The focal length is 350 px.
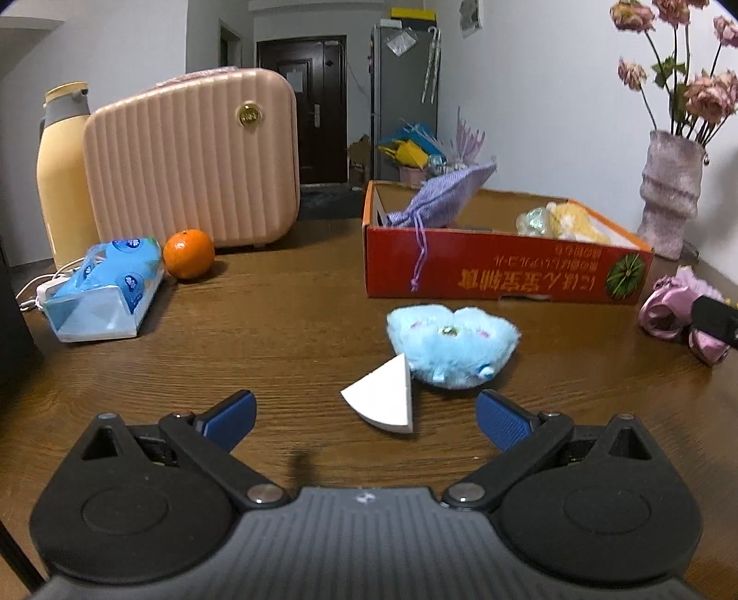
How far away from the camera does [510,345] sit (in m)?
0.222

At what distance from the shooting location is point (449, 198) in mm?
310

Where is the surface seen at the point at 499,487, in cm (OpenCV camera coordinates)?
(2.7, 3.7, 6.1)

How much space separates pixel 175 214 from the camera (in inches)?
15.31

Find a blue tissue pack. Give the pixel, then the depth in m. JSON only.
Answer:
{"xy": [104, 288], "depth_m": 0.238}

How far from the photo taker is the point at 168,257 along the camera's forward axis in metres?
0.342

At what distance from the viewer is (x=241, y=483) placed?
0.204ft

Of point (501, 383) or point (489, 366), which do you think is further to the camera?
point (501, 383)

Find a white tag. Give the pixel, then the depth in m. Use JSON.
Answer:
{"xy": [385, 402], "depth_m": 0.186}

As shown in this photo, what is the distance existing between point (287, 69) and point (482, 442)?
4.851m

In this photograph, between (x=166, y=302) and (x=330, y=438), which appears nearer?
(x=330, y=438)

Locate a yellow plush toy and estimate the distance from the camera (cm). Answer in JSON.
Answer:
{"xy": [572, 224], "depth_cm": 36.6}

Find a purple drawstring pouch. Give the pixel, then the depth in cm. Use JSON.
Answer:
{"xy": [437, 201], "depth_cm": 30.9}

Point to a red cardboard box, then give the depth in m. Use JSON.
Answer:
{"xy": [503, 273], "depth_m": 0.307}

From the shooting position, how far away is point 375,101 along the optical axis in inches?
99.44

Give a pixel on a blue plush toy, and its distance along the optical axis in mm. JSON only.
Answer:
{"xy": [449, 343], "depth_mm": 205}

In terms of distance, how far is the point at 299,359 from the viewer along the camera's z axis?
0.825 ft

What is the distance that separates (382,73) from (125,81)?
211.6 cm

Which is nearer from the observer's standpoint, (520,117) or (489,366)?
(489,366)

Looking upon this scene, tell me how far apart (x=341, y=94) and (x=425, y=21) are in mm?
1956

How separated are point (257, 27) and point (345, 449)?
16.564 feet

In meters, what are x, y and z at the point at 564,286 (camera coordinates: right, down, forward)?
(0.202, -0.022, 0.313)

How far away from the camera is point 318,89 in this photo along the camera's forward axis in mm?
3864
